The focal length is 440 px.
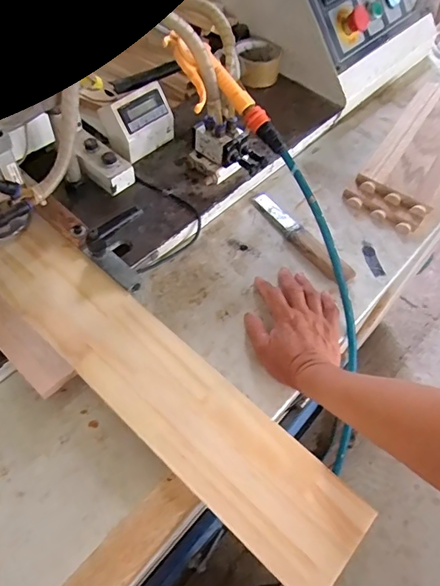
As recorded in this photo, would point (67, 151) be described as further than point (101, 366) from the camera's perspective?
Yes

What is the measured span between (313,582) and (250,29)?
0.815m

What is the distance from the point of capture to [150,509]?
40.1 cm

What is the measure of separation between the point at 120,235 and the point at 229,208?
0.165 m

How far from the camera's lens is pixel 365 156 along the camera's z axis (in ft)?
2.337

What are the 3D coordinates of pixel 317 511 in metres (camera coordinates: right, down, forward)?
(0.088, 0.196, 0.398)

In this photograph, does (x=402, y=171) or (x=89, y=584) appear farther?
(x=402, y=171)

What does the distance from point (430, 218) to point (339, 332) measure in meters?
0.254

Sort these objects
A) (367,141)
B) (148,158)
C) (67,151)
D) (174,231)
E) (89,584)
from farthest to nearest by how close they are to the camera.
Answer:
(367,141) > (148,158) > (174,231) > (67,151) > (89,584)

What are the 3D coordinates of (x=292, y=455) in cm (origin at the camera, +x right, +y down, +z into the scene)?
(7.0, 15.5, 42.3)

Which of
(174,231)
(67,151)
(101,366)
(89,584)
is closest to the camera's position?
(89,584)

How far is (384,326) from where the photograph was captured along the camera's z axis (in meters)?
1.460

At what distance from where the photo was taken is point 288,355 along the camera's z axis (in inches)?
19.09

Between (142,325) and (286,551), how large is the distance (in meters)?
0.258

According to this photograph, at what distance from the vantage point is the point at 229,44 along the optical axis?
0.560 metres

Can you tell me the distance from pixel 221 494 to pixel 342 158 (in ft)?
1.803

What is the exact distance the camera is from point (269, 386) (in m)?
0.496

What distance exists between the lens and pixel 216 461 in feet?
1.360

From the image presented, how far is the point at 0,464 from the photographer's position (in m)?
0.433

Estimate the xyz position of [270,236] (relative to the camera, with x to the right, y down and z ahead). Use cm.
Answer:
(7.1, -7.9, 61.9)

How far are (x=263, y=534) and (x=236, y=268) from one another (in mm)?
315

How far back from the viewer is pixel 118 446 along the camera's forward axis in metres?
0.457

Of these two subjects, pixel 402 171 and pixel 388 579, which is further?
pixel 388 579
